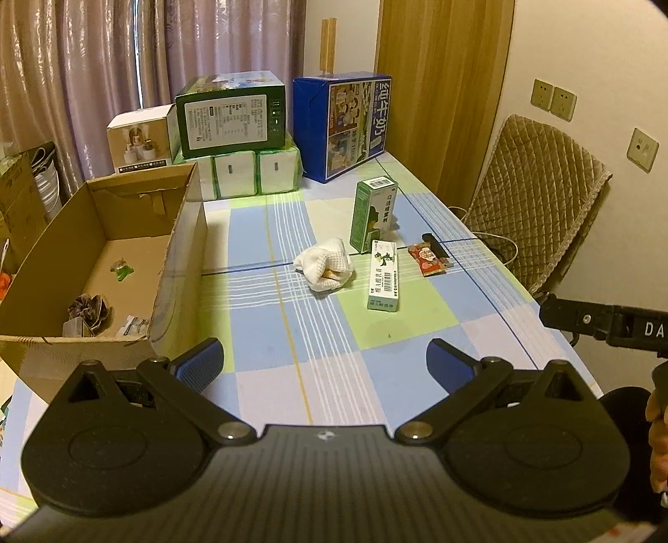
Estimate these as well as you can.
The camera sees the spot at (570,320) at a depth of 14.6 centimeters.
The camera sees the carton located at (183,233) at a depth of 33.7 centimeters.
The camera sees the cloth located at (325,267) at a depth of 41.1 centimeters.
